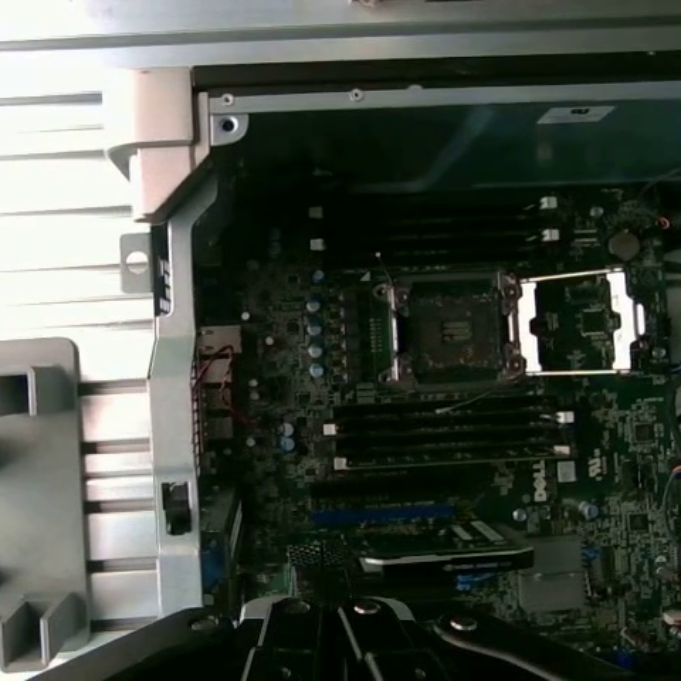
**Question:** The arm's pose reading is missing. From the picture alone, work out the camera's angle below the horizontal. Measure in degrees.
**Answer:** 83°

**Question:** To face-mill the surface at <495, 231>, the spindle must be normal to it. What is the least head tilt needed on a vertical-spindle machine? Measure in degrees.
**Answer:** 3°

